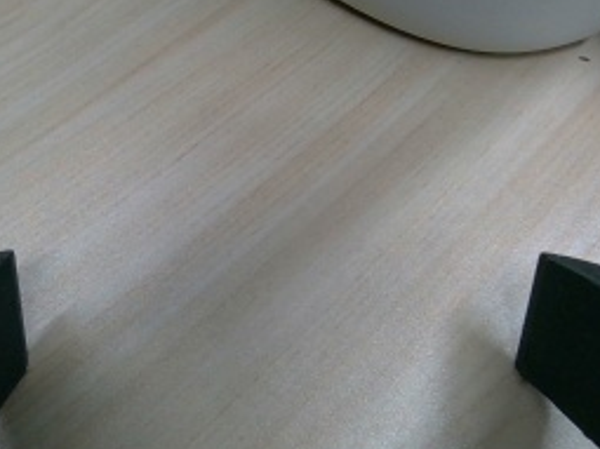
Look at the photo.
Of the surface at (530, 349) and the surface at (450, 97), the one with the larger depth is the surface at (450, 97).
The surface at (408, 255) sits 115 mm from the camera.
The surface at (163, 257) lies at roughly 107 mm from the camera.
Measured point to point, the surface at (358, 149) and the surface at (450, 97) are 30 mm apart.
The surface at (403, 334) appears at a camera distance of 107 mm.
